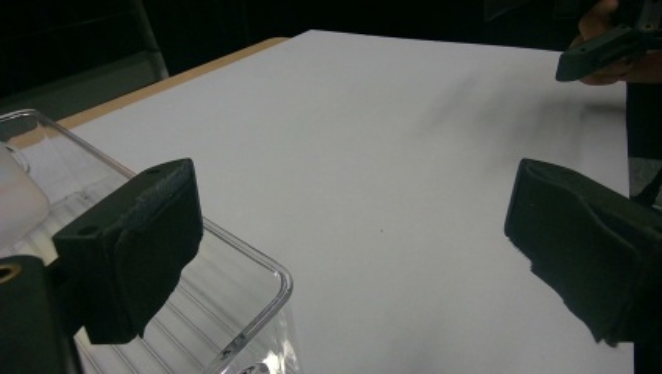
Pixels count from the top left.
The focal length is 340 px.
Question: Quick one: point (x=13, y=220) or point (x=336, y=270), which is farther out from the camera?
[a] point (x=336, y=270)
[b] point (x=13, y=220)
Answer: b

Question: Camera distance of point (x=430, y=181)?
[a] 59 mm
[b] 565 mm
[c] 125 mm
[d] 265 mm
Answer: d

Question: Which one is more in the foreground, point (x=380, y=357) or point (x=250, y=198)?
[a] point (x=250, y=198)
[b] point (x=380, y=357)
Answer: b

Question: How far back from the lens is point (x=536, y=145)?
[a] 543 mm
[b] 1784 mm
[c] 299 mm
[d] 984 mm
Answer: c

Question: What is the depth value of point (x=370, y=318)?
[a] 58 mm
[b] 305 mm
[c] 176 mm
[d] 101 mm
Answer: c

